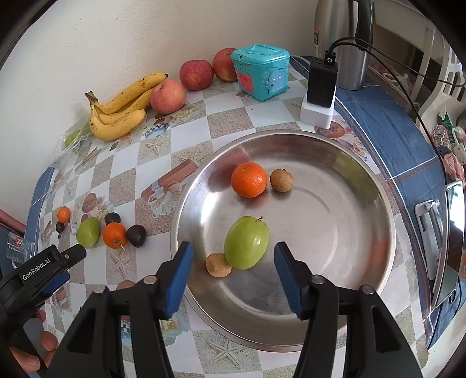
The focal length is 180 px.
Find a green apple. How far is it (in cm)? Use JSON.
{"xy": [246, 240], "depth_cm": 15.3}
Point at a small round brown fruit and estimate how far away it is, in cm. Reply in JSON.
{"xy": [282, 181], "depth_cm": 18.6}
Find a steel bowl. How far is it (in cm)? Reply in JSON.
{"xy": [335, 223], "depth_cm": 17.5}
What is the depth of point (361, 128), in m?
0.217
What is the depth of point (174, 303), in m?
0.070
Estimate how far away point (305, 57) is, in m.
0.337
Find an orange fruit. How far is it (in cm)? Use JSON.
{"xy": [250, 176], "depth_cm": 18.3}
